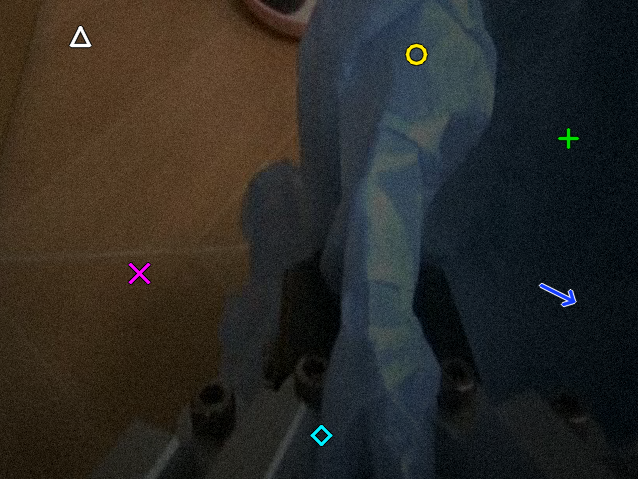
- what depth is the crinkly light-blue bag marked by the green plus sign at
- approximately 21.7 centimeters
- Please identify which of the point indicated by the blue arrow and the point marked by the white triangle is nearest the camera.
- the point indicated by the blue arrow
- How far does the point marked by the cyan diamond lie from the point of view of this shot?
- approximately 8.9 centimeters
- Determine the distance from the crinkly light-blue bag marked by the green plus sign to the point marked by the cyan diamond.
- approximately 17.7 centimeters
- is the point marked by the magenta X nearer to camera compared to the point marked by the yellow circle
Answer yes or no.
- no
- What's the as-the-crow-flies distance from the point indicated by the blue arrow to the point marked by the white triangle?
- approximately 55.8 centimeters
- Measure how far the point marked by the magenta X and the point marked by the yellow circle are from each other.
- approximately 41.6 centimeters
